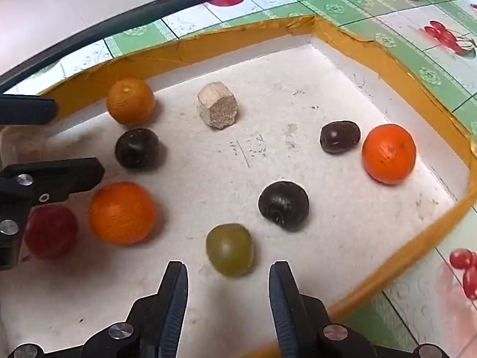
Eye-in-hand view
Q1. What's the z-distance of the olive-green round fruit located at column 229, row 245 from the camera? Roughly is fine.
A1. Estimated at 15 centimetres.

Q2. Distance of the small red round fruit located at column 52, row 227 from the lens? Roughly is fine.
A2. It's 15 centimetres away.

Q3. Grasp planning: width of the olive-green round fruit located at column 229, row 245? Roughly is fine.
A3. Looks like 2 centimetres.

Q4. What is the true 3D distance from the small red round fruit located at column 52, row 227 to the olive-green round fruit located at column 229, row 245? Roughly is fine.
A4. I get 9 centimetres.

